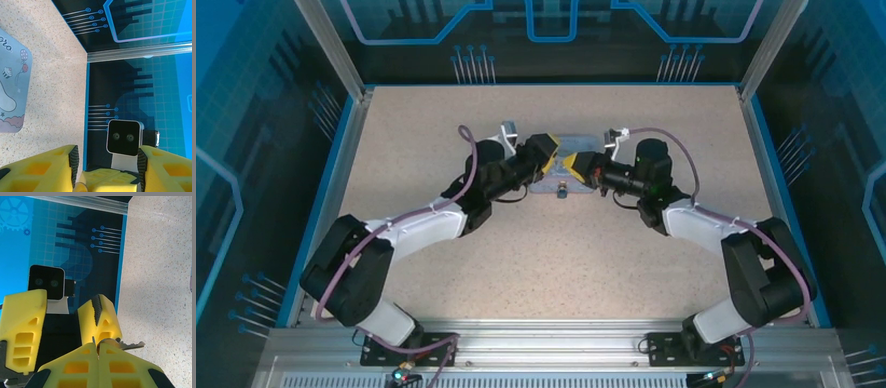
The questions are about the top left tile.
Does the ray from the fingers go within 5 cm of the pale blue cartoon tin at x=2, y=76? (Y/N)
N

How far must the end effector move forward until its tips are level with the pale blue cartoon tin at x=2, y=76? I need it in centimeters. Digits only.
11.4

